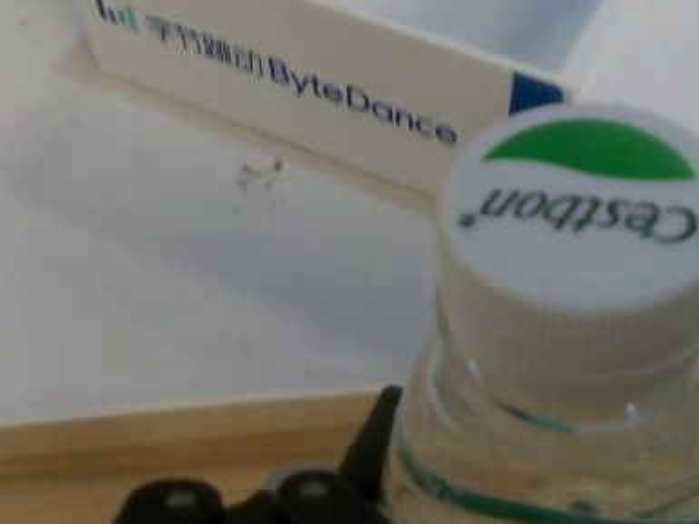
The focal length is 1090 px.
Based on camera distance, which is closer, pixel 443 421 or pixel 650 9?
pixel 443 421

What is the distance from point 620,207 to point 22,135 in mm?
347

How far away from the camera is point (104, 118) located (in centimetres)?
44.0

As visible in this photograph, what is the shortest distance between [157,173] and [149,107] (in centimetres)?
3.5

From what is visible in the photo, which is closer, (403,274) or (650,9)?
(650,9)

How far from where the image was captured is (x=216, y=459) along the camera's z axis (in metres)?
0.35

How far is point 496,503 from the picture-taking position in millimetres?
144

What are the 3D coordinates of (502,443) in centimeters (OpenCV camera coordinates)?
(2.0, 2.3, 14.2)

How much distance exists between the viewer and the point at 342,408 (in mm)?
349

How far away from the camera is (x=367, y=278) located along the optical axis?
0.39 metres

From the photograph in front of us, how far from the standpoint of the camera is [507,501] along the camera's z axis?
5.66 inches

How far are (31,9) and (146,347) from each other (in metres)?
0.18

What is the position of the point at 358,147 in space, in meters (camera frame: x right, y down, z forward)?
(0.003, -0.043, 0.407)

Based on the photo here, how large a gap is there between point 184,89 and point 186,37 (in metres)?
0.03

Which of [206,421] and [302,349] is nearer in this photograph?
[206,421]

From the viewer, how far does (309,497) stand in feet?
0.45

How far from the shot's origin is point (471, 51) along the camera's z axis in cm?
34.1

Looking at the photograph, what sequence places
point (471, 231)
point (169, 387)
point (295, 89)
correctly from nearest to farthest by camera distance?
1. point (471, 231)
2. point (169, 387)
3. point (295, 89)

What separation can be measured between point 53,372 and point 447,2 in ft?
0.74

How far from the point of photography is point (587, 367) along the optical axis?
129 mm

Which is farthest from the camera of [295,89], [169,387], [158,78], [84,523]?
[158,78]

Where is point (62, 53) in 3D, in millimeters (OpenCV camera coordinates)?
(-121, -88, 461)

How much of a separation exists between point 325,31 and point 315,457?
14.0cm
